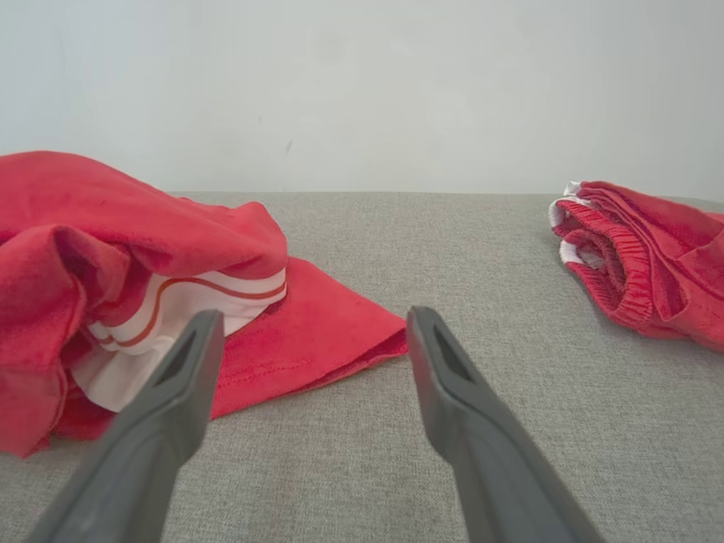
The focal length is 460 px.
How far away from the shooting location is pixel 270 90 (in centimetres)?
55.1

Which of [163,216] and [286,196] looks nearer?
[163,216]

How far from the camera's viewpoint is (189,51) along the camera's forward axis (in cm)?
53.6

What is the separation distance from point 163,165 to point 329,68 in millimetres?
252

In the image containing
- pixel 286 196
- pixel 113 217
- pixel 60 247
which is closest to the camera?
pixel 60 247

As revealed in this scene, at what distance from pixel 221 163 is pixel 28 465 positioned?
1.573 feet

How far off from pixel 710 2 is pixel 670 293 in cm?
42.5

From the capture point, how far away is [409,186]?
59.4 centimetres

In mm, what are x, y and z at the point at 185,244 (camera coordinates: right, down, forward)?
(-68, -11, 174)

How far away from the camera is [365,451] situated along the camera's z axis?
18.5cm

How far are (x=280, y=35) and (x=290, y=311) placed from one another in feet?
1.335

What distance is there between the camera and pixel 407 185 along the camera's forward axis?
1.948ft

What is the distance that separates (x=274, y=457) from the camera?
0.597 ft

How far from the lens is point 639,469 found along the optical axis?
0.591ft

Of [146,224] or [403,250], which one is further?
[403,250]

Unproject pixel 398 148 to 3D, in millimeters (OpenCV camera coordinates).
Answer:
(44, -149, 573)

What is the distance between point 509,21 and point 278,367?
46.4cm

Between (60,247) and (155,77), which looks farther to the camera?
(155,77)

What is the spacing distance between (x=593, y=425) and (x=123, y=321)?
0.199 metres

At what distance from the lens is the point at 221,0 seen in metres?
0.509

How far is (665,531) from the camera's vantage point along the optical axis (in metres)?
0.160

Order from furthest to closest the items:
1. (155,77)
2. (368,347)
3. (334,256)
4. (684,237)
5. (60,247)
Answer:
1. (155,77)
2. (334,256)
3. (684,237)
4. (368,347)
5. (60,247)

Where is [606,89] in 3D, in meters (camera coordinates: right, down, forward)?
(0.265, -0.197, 0.524)
